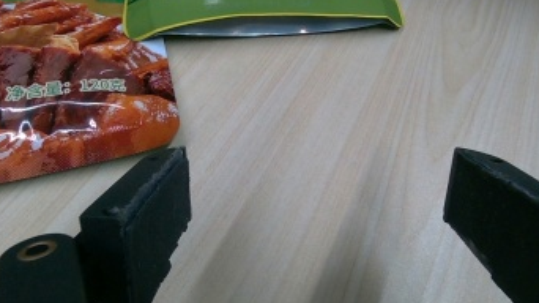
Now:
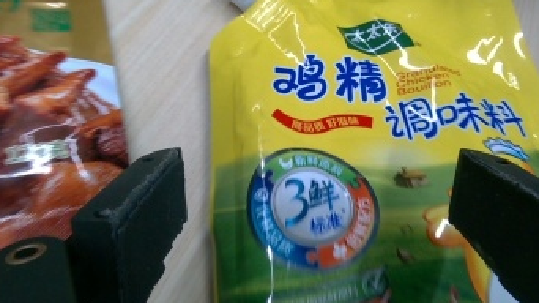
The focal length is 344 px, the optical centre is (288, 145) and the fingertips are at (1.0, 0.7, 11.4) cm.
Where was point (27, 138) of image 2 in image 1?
[94, 75]
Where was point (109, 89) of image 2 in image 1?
[157, 44]
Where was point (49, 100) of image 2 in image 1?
[111, 50]
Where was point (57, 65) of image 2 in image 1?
[115, 26]
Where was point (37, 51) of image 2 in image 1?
[100, 15]
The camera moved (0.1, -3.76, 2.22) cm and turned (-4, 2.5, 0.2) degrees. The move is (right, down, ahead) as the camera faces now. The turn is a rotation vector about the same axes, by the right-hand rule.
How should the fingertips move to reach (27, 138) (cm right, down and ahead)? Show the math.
Match in image 1: (94, 75)
Lens distortion: small
With the camera's turn undone = (94, 75) rotated by (4, -2.5, -0.2) degrees = (70, 48)
Disparity in y = 48 - 138 = -90 px
Pixels from centre = 48 - 145 = -97 px
Depth = (focal length * move down - pixels from centre * move ahead) / disparity = (344 * (-3.76) - (-97) * 2.22) / (-90) = (-1293.44 - (-215.34)) / (-90) = -1078.1 / (-90) = 12.0 cm
Right of the camera = (x - centre x) * depth / focal length = (27 - 288) * 12.0 / 344 = -9.1 cm
Down from the camera = (y - centre y) * depth / focal length = (138 - 145) * 12.0 / 344 = -0.2 cm
From the fingertips = (right, down, depth) - fingertips = (-9.1, -0.2, 12.0) - (1.0, 0.7, 11.4) = (-10.1, -0.9, 0.6) cm
Between the fingers? no
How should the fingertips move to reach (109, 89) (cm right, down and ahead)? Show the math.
Match in image 1: (157, 44)
Lens distortion: small
With the camera's turn undone = (157, 44) rotated by (4, -2.5, -0.2) degrees = (136, 16)
Disparity in y = 16 - 89 = -73 px
Pixels from centre = 16 - 145 = -129 px
Depth = (focal length * move down - pixels from centre * move ahead) / disparity = (344 * (-3.76) - (-129) * 2.22) / (-73) = (-1293.44 - (-286.38)) / (-73) = -1007.06 / (-73) = 13.8 cm
Right of the camera = (x - centre x) * depth / focal length = (109 - 288) * 13.8 / 344 = -7.2 cm
Down from the camera = (y - centre y) * depth / focal length = (89 - 145) * 13.8 / 344 = -2.2 cm
From the fingertips = (right, down, depth) - fingertips = (-7.2, -2.2, 13.8) - (1.0, 0.7, 11.4) = (-8.2, -2.9, 2.4) cm
Between the fingers? no
